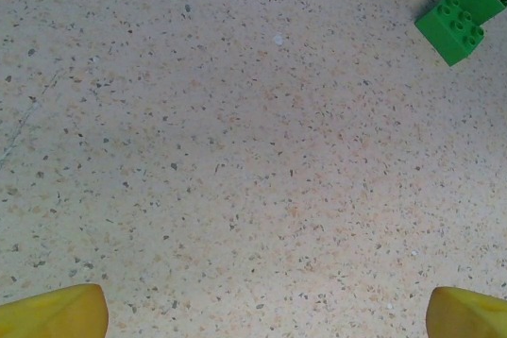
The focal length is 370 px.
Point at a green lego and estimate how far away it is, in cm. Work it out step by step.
Pixel: (447, 25)
Endpoints: (433, 8), (470, 53)
Size in pixels = sqrt((470 - 433)^2 + (53 - 8)^2) = 58 px
Physical size ≈ 4.7 cm
Distance from the camera = focal length * physical size / size in pixels = 370 * 4.7 / 58 = 30.0 cm
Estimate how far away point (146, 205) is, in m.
0.198
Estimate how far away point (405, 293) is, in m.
0.243
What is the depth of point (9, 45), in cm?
19.3
